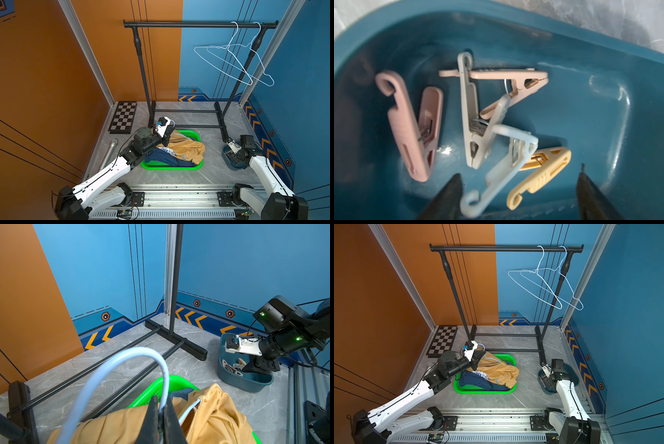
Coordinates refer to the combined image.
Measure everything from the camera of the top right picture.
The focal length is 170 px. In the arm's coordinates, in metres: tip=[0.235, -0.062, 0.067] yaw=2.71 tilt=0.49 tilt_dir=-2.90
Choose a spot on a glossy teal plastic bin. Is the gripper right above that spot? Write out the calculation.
Glossy teal plastic bin: at (625, 99)
Spot straight below the gripper: (496, 139)
Gap right in the picture ≈ 0.145 m
Gap up in the picture ≈ 0.020 m
Picture right, in the arm's axes = (cos(yaw), sin(yaw)) = (cos(2.71), sin(2.71)) = (-0.908, 0.418)
Picture up, in the arm's axes = (-sin(yaw), cos(yaw)) = (-0.418, -0.908)
Move = gap right × picture right + gap up × picture up = 0.145 × (-0.908, 0.418) + 0.020 × (-0.418, -0.908) = (-0.140, 0.042) m
New position = tip + move = (0.235, -0.062) + (-0.140, 0.042) = (0.095, -0.020) m
Distance to move = √((-0.140)² + 0.042²) = 0.146 m
Lined up (within 0.02 m)? 0.146 ≥ 0.02, so no
